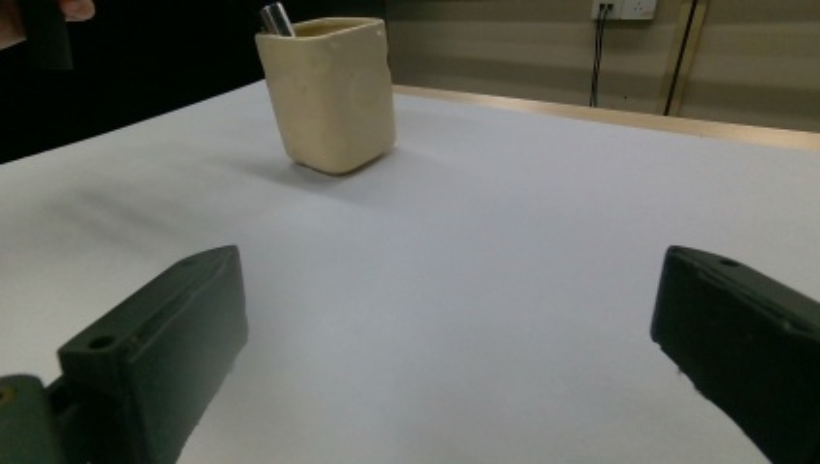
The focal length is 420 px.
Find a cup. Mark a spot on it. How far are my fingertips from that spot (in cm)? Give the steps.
Where the fingertips would meet: at (442, 255), depth ≈ 11.2 cm
Cup: at (329, 82), depth ≈ 30.1 cm
Ahead = object depth − fingertip depth = 30.1 − 11.2 = 18.9 cm
Right of the fingertips ≈ -6.6 cm
Down from the fingertips ≈ -11.4 cm
Straight-line distance = √(ahead² + right² + down²) = √(18.9² + (-6.6)² + (-11.4)²) = 23.0 cm
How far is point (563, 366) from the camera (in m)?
0.177
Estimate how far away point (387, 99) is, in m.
0.346
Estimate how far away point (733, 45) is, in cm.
113.3
